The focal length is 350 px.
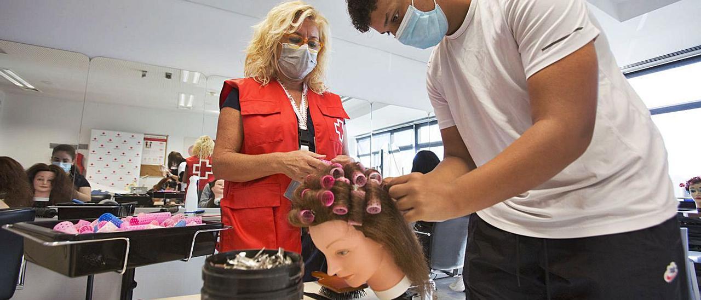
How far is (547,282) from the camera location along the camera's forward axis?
32.0 inches

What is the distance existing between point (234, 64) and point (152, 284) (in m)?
2.43

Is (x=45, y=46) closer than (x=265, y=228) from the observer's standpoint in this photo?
No

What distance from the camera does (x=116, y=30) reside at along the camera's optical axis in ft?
10.9

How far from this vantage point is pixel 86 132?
3160 millimetres

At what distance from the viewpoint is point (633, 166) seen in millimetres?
738

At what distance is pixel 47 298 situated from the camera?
6.23 ft

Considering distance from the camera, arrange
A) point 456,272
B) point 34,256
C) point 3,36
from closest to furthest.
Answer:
point 34,256
point 3,36
point 456,272

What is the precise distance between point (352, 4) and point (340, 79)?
11.7ft

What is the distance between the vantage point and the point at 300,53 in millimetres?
1466

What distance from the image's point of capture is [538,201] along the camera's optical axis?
0.83m

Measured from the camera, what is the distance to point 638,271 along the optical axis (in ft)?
2.31

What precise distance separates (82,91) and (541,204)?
12.5ft

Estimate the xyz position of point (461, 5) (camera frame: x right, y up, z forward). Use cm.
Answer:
(30, 39, 94)

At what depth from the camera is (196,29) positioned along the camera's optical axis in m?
3.66

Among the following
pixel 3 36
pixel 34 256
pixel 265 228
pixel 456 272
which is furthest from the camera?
pixel 456 272

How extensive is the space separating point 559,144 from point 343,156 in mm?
616

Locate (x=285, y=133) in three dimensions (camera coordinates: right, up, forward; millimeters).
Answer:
(-252, 64, 1334)

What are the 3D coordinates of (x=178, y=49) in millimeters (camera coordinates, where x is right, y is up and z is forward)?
(-1770, 1036, 3566)

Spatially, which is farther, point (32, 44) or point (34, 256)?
point (32, 44)

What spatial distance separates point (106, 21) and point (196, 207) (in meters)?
1.97

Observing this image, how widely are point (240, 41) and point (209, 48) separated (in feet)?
1.18

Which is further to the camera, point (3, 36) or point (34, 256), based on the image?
point (3, 36)
